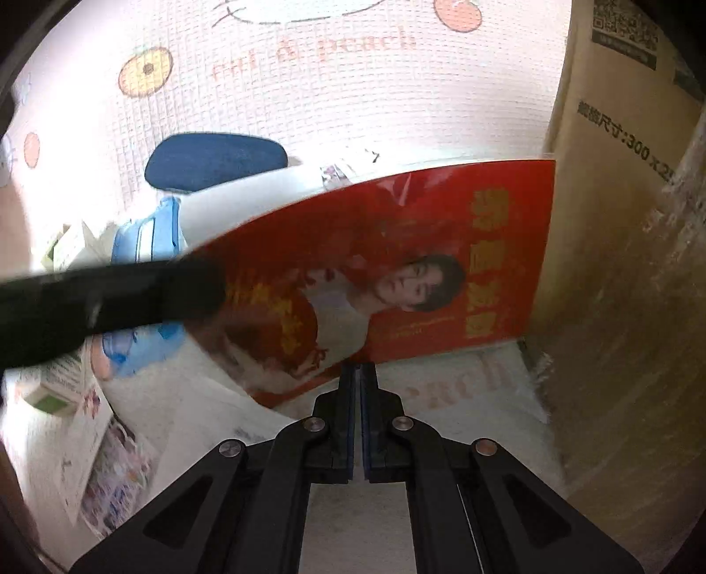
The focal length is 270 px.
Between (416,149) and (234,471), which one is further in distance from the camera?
(416,149)

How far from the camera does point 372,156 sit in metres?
0.212

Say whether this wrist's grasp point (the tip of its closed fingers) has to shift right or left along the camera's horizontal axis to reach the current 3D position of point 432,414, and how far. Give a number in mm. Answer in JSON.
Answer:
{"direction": "right", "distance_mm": 33}

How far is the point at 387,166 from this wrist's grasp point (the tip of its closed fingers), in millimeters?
165

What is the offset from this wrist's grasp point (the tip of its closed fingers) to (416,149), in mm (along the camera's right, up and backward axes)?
(58, 176, -98)

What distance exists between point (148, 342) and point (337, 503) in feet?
0.458

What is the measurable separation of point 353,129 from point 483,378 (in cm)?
23.0

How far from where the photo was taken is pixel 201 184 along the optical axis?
17.7cm

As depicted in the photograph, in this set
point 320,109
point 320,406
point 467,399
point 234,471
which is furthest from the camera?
point 320,109

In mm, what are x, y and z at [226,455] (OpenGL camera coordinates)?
(-36, -44, -60)

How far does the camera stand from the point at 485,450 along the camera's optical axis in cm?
6.2

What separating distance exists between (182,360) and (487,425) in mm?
159

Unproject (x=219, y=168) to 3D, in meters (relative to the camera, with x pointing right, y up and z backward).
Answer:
(-0.106, 0.101, -0.179)

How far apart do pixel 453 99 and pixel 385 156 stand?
10.2 centimetres

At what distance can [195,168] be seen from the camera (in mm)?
178

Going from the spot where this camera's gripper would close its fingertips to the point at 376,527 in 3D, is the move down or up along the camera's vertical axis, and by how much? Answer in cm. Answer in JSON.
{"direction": "down", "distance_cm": 5.7}

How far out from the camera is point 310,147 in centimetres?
22.2

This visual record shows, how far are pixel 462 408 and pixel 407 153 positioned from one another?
21.5 cm

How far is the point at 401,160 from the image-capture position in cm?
21.4

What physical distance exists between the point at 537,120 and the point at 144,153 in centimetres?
41.8

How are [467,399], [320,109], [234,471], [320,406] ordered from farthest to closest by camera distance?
[320,109] → [467,399] → [320,406] → [234,471]

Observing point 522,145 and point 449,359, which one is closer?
point 449,359

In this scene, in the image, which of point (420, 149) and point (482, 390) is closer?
point (482, 390)

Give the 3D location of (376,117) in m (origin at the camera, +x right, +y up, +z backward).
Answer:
(0.020, 0.169, -0.216)

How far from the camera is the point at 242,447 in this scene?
64mm

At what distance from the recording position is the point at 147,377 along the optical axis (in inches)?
4.65

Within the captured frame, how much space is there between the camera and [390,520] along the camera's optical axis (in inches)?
3.22
